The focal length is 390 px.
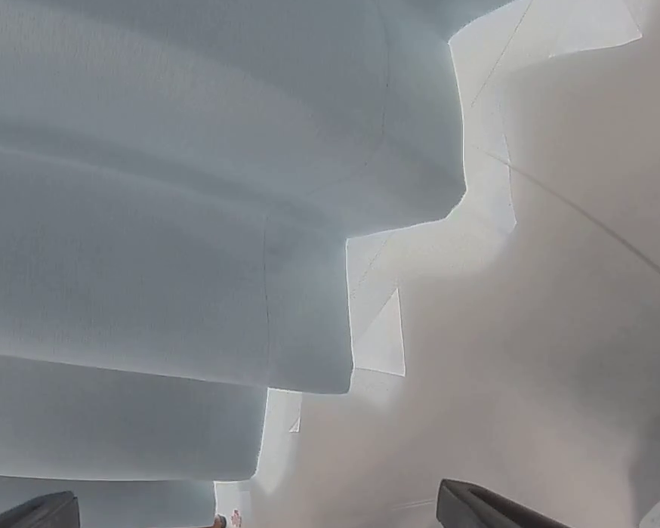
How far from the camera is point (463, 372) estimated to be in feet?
0.909

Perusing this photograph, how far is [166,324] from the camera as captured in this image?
236mm

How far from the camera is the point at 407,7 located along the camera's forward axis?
26.2 centimetres

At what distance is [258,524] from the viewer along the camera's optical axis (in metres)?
0.443

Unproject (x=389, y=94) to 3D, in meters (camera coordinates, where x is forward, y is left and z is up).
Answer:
(0.226, -0.037, 0.100)

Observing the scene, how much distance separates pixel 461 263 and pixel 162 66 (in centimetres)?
24.2

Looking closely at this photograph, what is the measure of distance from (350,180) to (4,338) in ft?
0.776

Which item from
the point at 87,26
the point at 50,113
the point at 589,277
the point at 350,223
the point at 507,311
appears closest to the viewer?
the point at 87,26

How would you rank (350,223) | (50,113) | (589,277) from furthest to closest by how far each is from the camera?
(350,223) → (589,277) → (50,113)

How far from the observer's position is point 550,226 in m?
0.246

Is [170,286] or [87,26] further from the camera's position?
[170,286]

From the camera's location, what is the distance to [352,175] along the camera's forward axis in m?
0.250

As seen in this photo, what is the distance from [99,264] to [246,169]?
0.114 metres

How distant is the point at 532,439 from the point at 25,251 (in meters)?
0.338

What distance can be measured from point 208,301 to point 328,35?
18.3 cm

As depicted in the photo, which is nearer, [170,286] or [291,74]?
[291,74]

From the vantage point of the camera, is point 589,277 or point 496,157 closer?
point 589,277

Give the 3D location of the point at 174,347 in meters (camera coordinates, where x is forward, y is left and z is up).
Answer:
(0.238, 0.102, -0.054)

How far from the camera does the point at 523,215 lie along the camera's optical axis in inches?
10.38

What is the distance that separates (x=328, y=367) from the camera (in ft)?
1.028

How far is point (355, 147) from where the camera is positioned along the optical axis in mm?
232

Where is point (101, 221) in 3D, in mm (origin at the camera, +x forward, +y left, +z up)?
(227, 148, 31)

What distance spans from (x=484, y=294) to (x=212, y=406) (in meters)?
0.305
